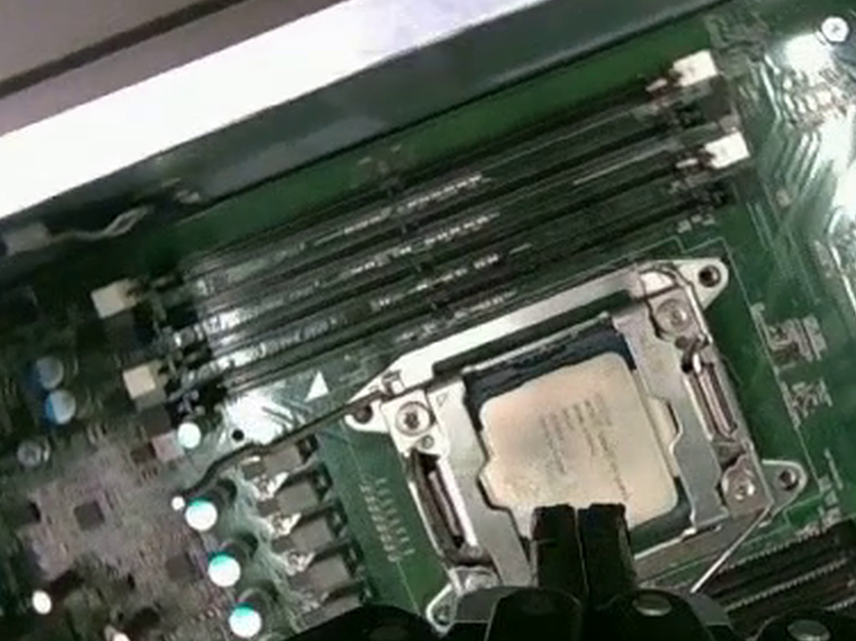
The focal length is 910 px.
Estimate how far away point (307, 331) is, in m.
0.23
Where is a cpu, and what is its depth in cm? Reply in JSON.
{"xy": [574, 448], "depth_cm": 22.4}
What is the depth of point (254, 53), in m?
0.08
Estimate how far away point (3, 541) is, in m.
0.23
